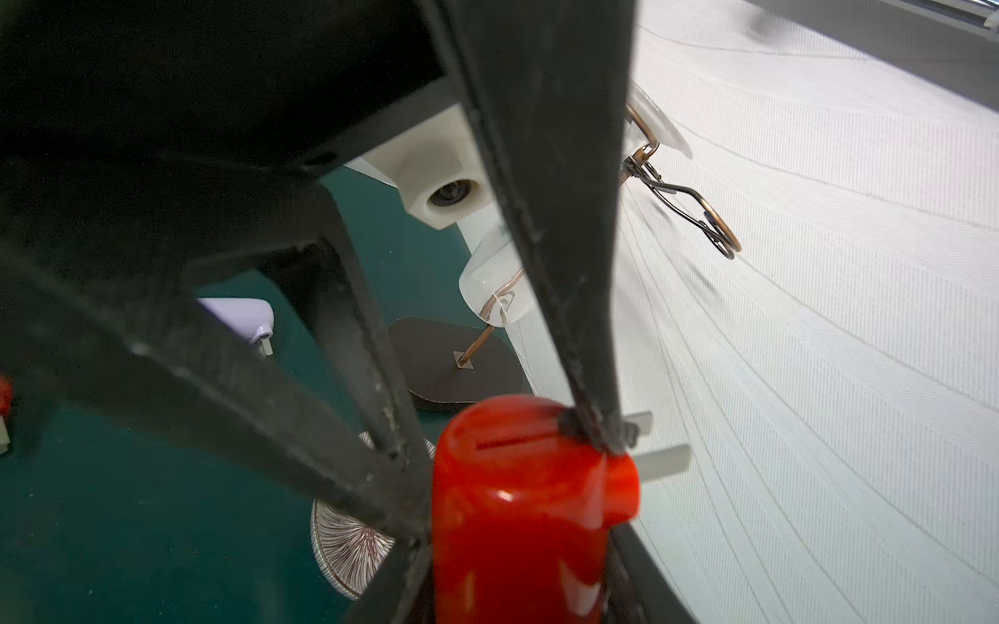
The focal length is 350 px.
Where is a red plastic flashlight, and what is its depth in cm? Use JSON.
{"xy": [518, 529], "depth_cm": 6.3}
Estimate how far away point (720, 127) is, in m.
0.420
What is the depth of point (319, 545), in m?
0.251
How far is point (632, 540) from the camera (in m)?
0.075
